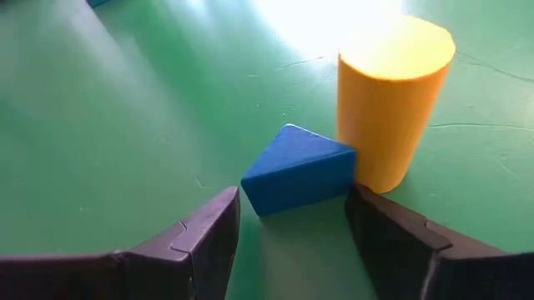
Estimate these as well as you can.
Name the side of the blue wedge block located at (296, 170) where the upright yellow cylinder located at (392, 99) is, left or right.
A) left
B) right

B) right

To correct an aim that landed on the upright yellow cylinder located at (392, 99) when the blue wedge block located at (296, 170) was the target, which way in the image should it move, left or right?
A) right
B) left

B) left

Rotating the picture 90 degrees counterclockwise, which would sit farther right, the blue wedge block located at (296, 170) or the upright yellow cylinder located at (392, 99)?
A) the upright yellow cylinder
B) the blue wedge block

B) the blue wedge block

